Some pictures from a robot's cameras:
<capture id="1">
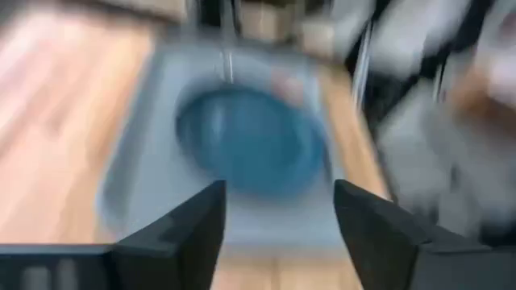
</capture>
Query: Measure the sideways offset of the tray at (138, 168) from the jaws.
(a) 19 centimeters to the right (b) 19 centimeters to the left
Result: (b)
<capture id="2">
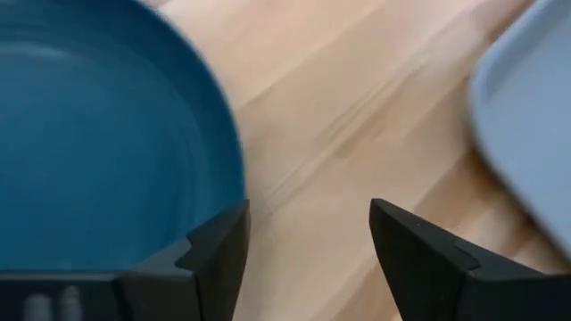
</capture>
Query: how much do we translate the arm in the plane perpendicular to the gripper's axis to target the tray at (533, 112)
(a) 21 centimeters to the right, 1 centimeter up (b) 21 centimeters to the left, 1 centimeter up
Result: (a)
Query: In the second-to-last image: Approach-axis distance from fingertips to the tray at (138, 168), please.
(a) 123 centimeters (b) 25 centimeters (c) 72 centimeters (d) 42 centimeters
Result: (b)
